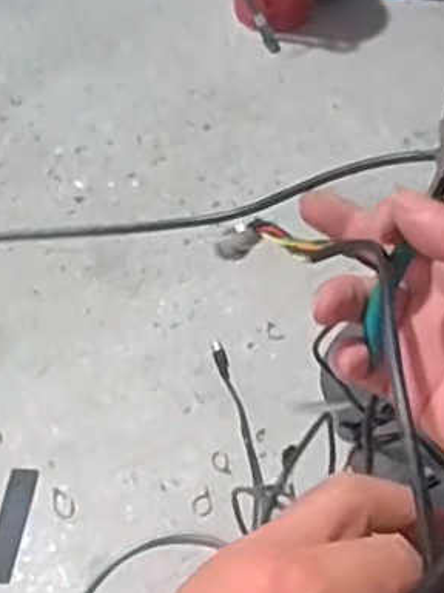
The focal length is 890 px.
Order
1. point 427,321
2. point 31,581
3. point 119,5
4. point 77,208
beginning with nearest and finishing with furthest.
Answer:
point 427,321 < point 31,581 < point 77,208 < point 119,5

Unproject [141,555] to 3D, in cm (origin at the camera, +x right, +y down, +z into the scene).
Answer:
(-8.3, 26.9, 95.7)

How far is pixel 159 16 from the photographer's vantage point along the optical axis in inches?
57.82

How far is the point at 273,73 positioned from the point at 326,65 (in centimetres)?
8.3

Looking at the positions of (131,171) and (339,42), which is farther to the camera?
(339,42)

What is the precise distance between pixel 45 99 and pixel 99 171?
19.5cm

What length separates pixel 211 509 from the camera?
0.973m

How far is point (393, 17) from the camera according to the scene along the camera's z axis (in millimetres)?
1434

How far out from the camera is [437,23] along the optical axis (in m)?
1.399

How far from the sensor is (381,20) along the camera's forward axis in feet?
4.704

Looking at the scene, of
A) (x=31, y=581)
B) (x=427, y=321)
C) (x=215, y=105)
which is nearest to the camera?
(x=427, y=321)

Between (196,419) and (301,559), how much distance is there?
0.744 m

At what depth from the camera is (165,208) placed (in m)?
1.210

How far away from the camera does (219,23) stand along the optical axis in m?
1.440

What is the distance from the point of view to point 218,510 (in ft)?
3.186

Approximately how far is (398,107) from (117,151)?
419 millimetres

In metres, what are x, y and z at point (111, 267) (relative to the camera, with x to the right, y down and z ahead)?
(-0.144, -0.039, 1.175)

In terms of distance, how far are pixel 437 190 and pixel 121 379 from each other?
756mm

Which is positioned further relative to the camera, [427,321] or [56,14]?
[56,14]

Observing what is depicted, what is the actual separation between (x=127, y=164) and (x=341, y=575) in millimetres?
1028

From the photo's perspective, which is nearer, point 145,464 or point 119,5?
point 145,464

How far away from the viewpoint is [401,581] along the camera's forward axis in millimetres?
301

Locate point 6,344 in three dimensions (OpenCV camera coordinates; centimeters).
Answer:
(-26.5, 5.8, 112.5)
